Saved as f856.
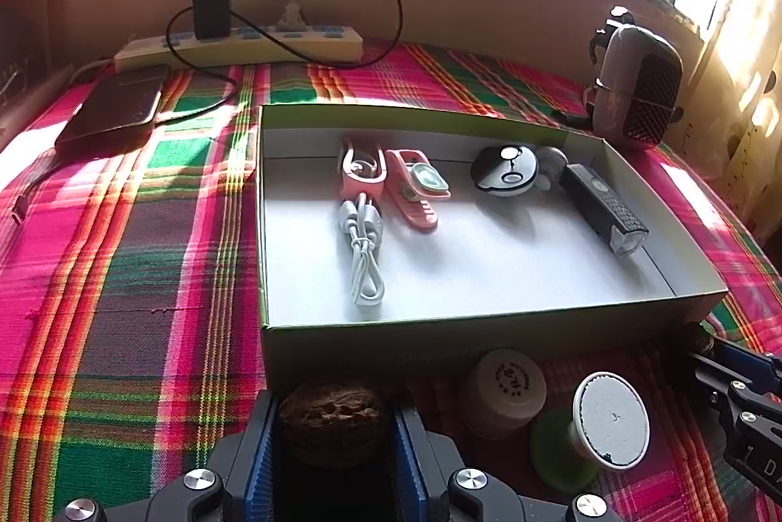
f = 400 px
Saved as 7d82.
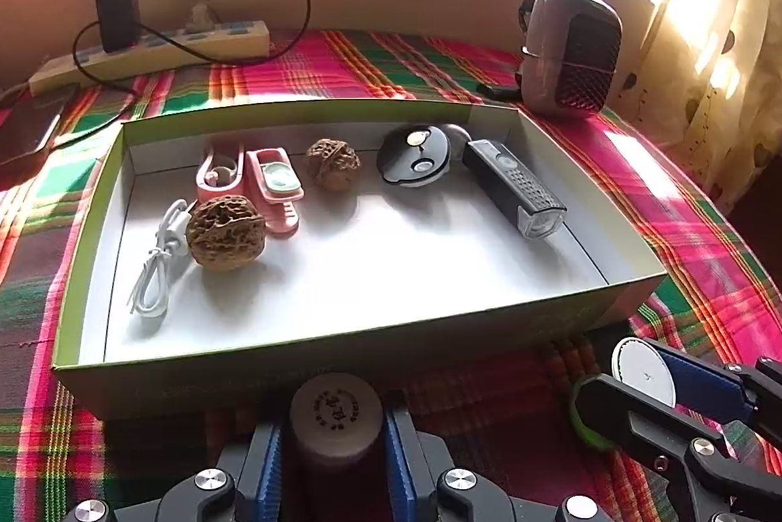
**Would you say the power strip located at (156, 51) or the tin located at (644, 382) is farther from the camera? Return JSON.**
{"result": "power strip"}

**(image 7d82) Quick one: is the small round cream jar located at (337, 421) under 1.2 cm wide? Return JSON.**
{"result": false}

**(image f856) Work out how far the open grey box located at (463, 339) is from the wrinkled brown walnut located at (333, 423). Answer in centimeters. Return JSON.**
{"result_cm": 4.8}

